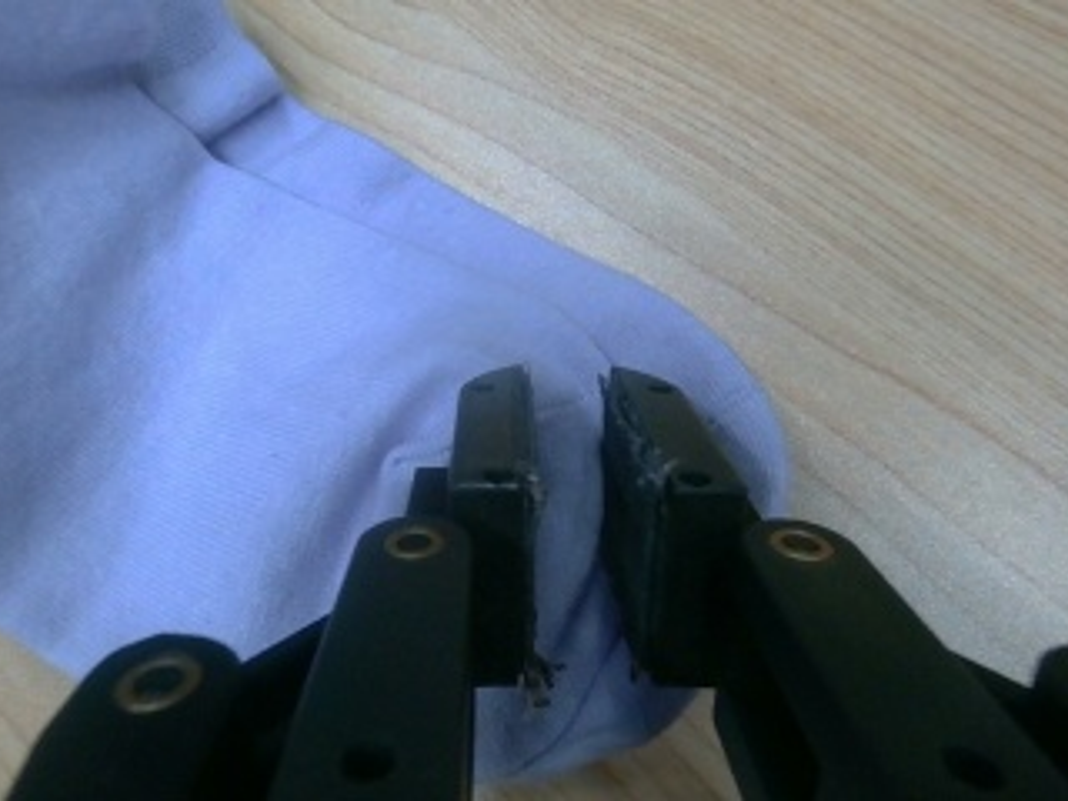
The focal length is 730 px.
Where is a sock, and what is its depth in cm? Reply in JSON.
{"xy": [168, 308], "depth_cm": 10.5}
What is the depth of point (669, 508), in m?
0.07
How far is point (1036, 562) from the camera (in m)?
0.11
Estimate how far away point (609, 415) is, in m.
0.09
